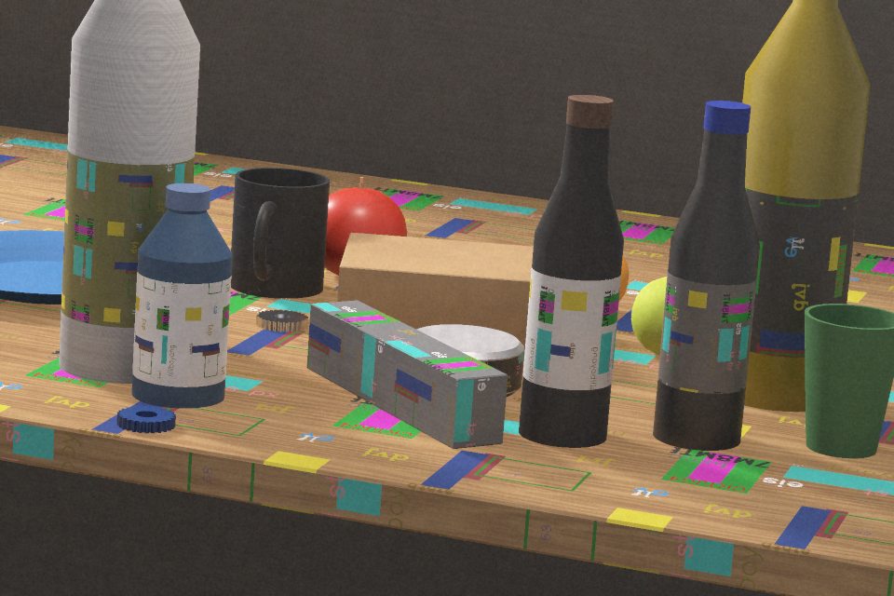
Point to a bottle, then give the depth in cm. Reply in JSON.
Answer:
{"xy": [710, 295], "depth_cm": 190.4}

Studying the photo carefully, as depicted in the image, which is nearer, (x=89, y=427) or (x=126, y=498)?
(x=89, y=427)

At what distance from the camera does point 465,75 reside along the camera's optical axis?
2698mm

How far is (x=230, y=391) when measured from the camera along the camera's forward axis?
1.988 metres

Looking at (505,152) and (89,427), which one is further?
(505,152)

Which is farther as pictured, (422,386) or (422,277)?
(422,277)

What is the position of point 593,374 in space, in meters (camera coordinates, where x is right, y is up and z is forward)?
(0.098, -0.051, 1.907)

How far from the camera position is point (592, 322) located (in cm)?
189.6

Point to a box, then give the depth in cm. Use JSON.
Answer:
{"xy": [408, 373], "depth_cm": 193.5}

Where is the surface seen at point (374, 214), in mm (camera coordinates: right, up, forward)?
(-58, 67, 2301)

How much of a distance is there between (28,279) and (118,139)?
324 millimetres

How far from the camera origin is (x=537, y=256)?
1.901 metres

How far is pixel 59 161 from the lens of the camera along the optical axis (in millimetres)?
2711

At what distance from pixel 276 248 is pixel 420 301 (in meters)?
0.165

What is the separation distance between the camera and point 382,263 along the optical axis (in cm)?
215.0

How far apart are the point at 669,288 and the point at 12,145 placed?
1026mm

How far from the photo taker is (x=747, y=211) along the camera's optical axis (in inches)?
75.18

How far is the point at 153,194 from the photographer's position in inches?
77.21

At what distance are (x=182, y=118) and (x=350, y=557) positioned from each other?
95.9cm
